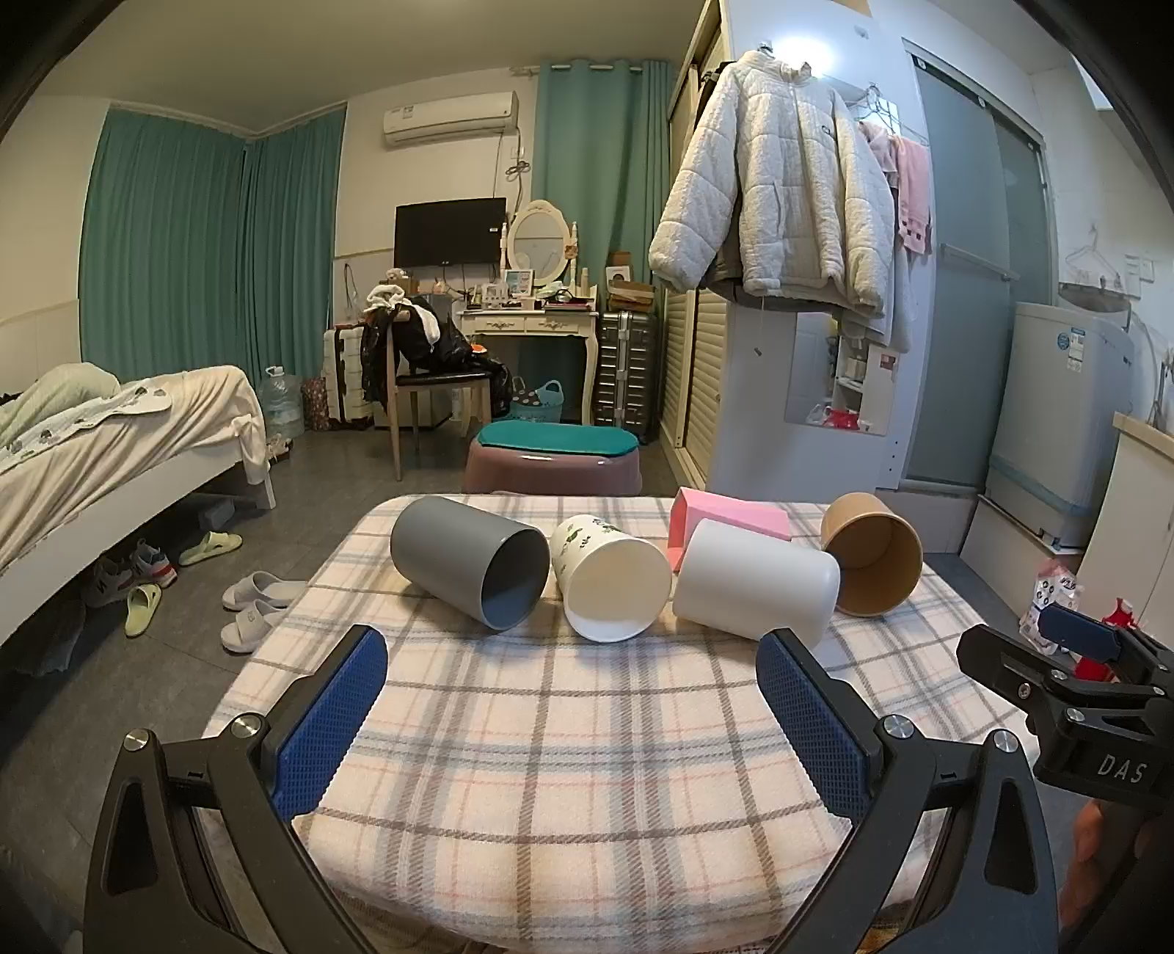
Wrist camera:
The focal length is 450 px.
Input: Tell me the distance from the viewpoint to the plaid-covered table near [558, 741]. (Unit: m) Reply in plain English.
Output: About 0.210 m from the camera.
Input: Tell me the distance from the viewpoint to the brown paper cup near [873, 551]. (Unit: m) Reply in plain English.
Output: About 0.338 m from the camera.
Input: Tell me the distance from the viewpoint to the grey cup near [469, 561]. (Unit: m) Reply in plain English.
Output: About 0.267 m from the camera.
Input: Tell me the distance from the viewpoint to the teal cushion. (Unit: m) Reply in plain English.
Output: About 0.855 m from the camera.
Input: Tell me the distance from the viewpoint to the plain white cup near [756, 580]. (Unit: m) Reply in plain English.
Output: About 0.256 m from the camera.
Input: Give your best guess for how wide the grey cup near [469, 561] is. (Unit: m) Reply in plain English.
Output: 0.067 m wide.
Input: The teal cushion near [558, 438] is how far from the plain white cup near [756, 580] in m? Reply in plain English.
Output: Around 0.638 m.
